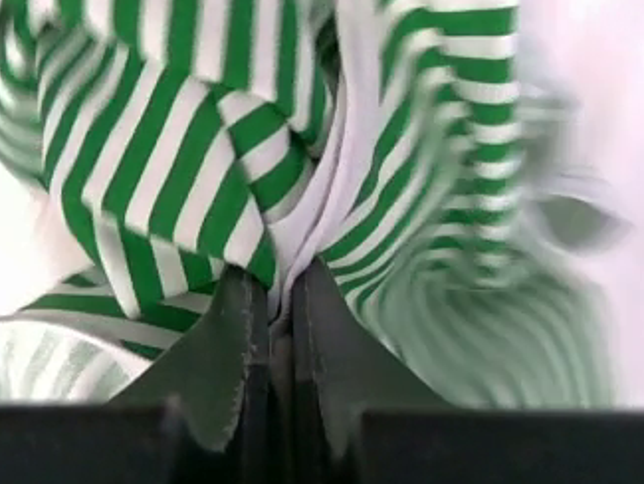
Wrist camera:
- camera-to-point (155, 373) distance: 3.5 inches
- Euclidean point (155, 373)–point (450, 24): 3.9 inches
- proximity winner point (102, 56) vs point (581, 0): point (102, 56)
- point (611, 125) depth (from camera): 11.8 inches
